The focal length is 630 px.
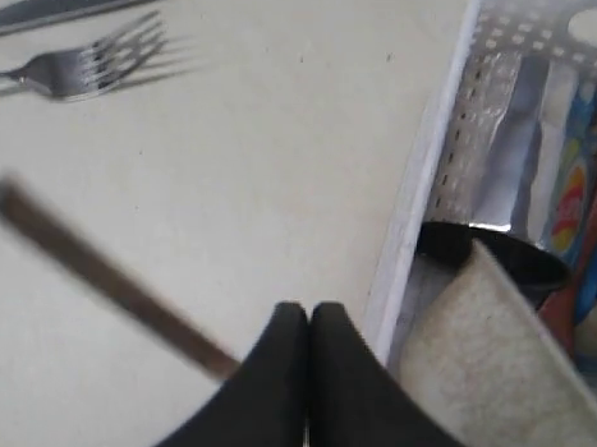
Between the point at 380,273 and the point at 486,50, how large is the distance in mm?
100

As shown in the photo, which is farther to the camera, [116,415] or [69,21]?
[69,21]

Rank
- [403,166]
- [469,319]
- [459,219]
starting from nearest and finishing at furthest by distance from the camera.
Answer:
[469,319], [459,219], [403,166]

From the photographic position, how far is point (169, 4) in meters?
0.302

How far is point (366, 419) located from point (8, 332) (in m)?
0.221

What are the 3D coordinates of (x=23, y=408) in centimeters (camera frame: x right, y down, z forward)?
(-10.8, 7.2, 25.2)

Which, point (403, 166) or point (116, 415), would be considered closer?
point (116, 415)

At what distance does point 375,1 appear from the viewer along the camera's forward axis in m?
0.311

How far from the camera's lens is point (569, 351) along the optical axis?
0.245 m

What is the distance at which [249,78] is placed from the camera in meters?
0.295

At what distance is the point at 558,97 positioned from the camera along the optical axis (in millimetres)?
236

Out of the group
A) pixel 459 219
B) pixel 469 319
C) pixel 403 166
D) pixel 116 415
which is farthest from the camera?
pixel 403 166

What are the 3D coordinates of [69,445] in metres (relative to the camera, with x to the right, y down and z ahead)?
(-0.089, 0.086, 0.250)

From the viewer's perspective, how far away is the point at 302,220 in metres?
0.280

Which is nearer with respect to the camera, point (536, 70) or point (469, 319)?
point (469, 319)

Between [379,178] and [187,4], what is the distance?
126mm

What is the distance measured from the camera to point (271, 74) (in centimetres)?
29.6

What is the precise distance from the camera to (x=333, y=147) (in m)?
0.290

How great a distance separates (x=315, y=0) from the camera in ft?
1.012

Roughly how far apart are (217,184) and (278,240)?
0.037 meters

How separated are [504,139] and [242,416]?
0.181 m

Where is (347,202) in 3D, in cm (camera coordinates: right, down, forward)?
(2.2, -1.0, 28.4)

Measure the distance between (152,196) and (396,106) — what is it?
12.1 cm
